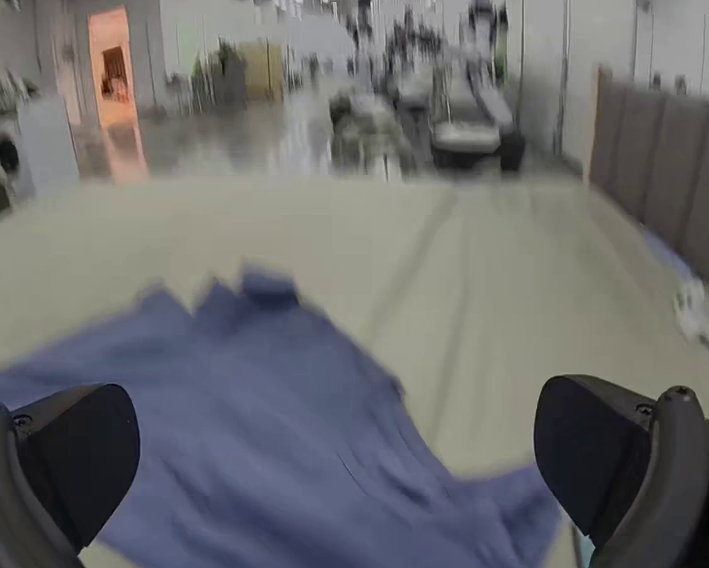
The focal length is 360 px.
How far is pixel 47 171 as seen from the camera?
2.002 m

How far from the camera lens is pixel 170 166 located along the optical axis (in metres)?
3.062

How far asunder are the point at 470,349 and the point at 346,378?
17.1 cm

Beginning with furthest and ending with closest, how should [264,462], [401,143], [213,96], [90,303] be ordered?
[213,96] → [401,143] → [90,303] → [264,462]

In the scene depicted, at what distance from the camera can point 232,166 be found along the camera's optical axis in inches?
116.56

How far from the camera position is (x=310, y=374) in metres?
0.424

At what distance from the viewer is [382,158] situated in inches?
59.84

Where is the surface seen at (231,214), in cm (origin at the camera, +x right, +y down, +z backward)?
(-29.9, -16.2, -81.9)

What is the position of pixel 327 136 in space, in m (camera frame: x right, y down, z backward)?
(-0.302, -1.659, -3.796)

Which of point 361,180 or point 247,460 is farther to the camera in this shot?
point 361,180

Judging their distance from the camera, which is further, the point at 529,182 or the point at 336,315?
the point at 529,182

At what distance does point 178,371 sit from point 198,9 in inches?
343.57

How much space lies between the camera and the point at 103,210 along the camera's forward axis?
853 millimetres

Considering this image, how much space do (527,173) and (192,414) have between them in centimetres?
289.1

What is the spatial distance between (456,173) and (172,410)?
2.473 m

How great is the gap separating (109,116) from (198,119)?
2.770 metres

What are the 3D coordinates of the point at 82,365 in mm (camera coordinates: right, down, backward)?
(-369, 131, -396)

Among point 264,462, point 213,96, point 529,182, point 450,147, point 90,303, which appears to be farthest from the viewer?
point 213,96

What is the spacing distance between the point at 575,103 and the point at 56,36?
29.140 ft

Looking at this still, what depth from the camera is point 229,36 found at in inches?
244.87

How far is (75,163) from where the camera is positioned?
2.311 m

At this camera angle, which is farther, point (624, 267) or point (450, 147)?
point (450, 147)

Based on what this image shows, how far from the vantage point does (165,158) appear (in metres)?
3.285
